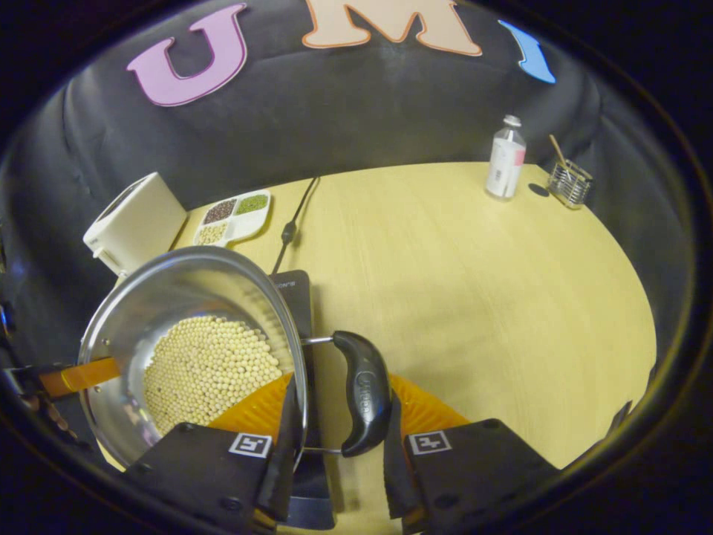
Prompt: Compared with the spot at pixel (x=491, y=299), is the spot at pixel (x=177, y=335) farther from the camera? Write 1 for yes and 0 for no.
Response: 0

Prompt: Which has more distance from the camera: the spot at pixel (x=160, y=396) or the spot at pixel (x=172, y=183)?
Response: The spot at pixel (x=172, y=183).

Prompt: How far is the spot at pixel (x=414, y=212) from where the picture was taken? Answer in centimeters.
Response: Approx. 37.8 centimeters.

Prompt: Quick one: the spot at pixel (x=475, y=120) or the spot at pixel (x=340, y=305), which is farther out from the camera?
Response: The spot at pixel (x=475, y=120).

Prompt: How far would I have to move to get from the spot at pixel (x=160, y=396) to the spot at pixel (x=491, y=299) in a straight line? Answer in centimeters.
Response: Approx. 39.9 centimeters.

